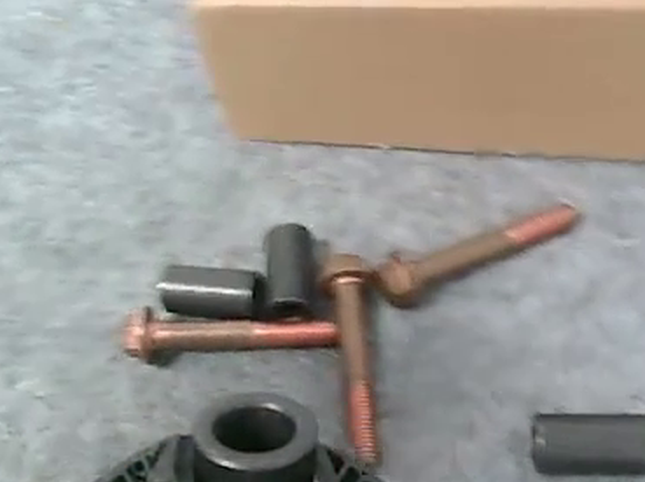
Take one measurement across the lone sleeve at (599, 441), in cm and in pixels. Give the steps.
True size ~ 1.7 cm
Edge pixels: (599, 414), (599, 474)
Size in pixels = 474 - 414 = 60 px
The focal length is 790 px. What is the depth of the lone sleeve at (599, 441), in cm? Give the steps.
Depth = focal length * true size / size in pixels = 790 * 1.7 / 60 = 22.4 cm
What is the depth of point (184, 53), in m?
0.372
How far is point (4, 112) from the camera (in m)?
0.369
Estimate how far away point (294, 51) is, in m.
0.289
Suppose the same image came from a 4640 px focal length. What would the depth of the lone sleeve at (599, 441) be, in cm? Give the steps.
Depth = focal length * true size / size in pixels = 4640 * 1.7 / 60 = 131.5 cm
